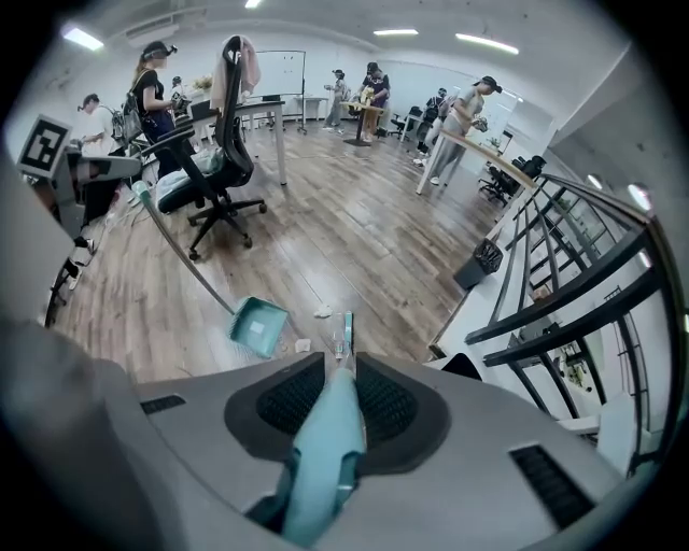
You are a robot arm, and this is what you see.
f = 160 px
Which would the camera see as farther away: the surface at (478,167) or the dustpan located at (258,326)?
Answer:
the surface at (478,167)
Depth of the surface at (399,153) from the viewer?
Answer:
263.6 cm
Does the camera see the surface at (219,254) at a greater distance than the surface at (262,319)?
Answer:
yes
